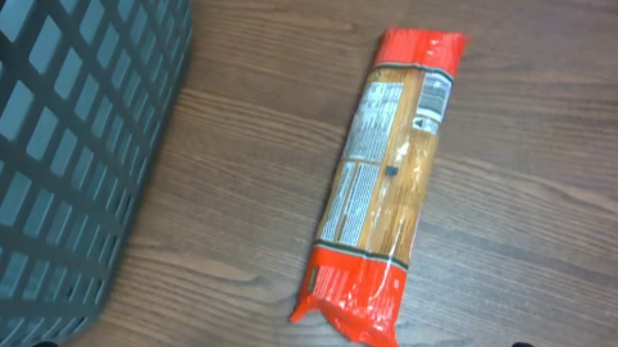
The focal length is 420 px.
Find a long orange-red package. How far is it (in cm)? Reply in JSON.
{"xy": [353, 287], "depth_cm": 32.5}
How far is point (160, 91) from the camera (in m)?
0.356
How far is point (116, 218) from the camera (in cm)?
33.0
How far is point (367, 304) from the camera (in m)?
0.320
